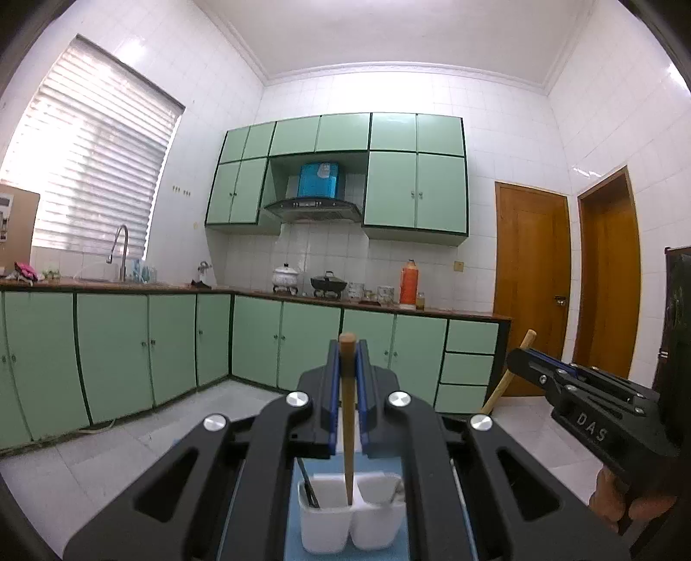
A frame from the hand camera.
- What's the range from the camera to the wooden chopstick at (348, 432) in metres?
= 0.14
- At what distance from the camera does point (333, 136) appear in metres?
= 2.03
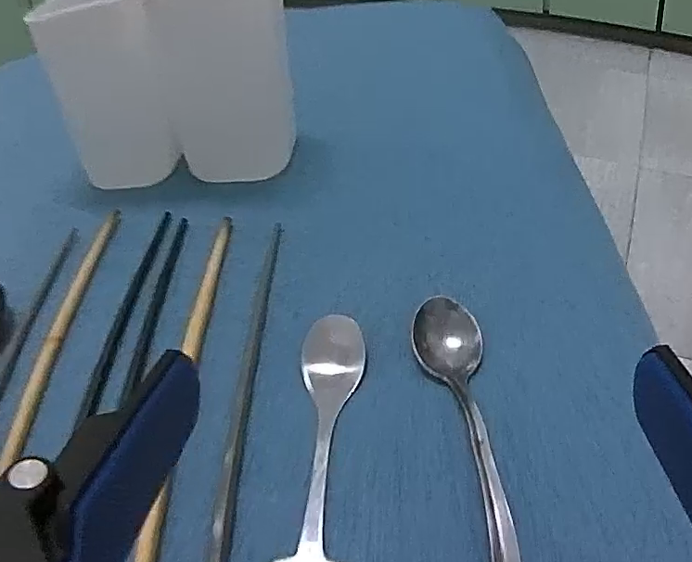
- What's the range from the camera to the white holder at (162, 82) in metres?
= 0.29
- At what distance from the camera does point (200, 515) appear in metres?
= 0.20
